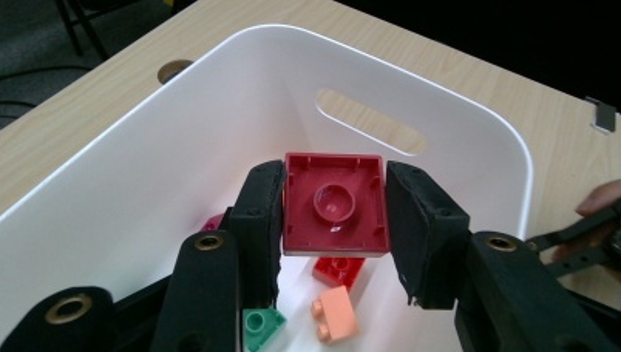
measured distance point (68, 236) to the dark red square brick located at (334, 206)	14.0 cm
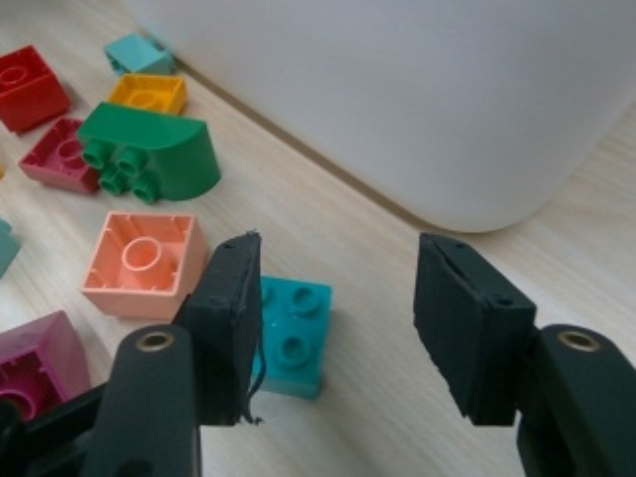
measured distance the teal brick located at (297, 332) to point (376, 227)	6.3 cm
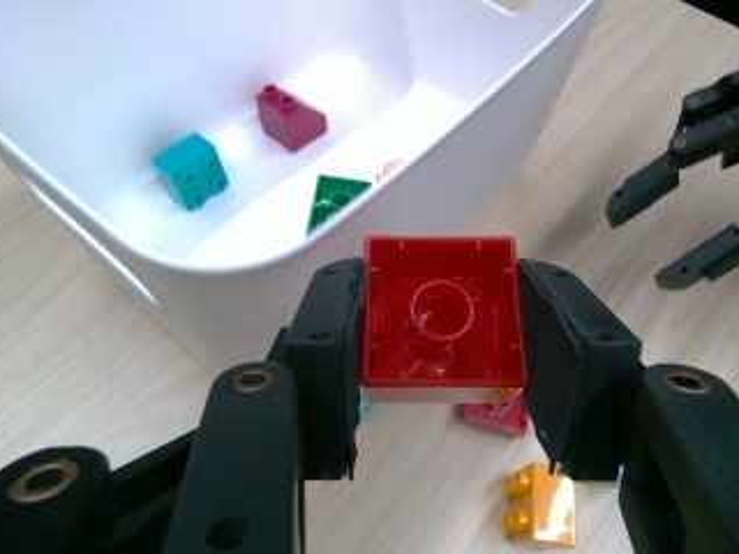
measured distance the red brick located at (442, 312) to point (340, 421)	3.3 cm
